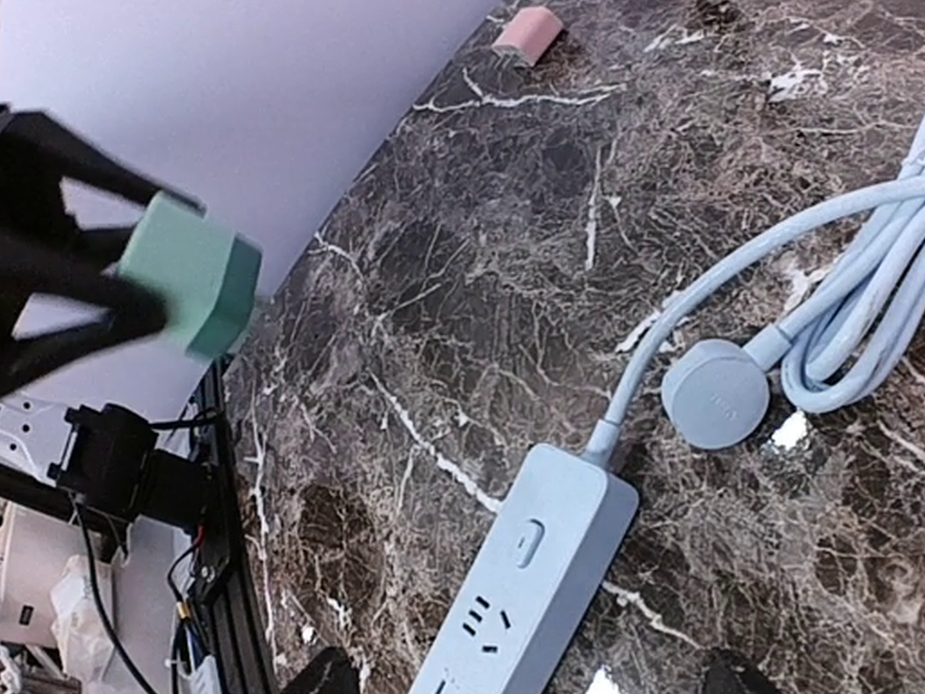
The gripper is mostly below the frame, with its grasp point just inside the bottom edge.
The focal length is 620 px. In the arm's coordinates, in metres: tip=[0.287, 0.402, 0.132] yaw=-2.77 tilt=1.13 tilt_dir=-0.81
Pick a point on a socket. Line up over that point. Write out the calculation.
Socket: pixel (545, 556)
Going straight down, the gripper lands at: (766, 678)
Gap right in the picture ≈ -0.069 m
Gap up in the picture ≈ 0.052 m
Picture right, in the arm's axes = (cos(yaw), sin(yaw)) = (cos(-2.77), sin(-2.77)) = (-0.932, -0.363)
Picture up, in the arm's axes = (-sin(yaw), cos(yaw)) = (0.363, -0.932)
Move = gap right × picture right + gap up × picture up = -0.069 × (-0.932, -0.363) + 0.052 × (0.363, -0.932) = (0.083, -0.023) m
Goal = tip + move = (0.287, 0.402) + (0.083, -0.023) = (0.370, 0.379) m
Distance to move = √(0.083² + (-0.023)²) = 0.086 m
Lined up before the move (within 0.02 m)? 0.086 ≥ 0.02, so no
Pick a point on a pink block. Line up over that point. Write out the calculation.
Pink block: pixel (525, 38)
Going straight down, the gripper lands at: (766, 678)
Gap right in the picture ≈ -0.080 m
Gap up in the picture ≈ 0.425 m
Picture right, in the arm's axes = (cos(yaw), sin(yaw)) = (cos(-2.77), sin(-2.77)) = (-0.932, -0.363)
Picture up, in the arm's axes = (-sin(yaw), cos(yaw)) = (0.363, -0.932)
Move = gap right × picture right + gap up × picture up = -0.080 × (-0.932, -0.363) + 0.425 × (0.363, -0.932) = (0.229, -0.367) m
Goal = tip + move = (0.287, 0.402) + (0.229, -0.367) = (0.516, 0.035) m
Distance to move = √(0.229² + (-0.367)²) = 0.433 m
Lined up before the move (within 0.02 m)? 0.433 ≥ 0.02, so no
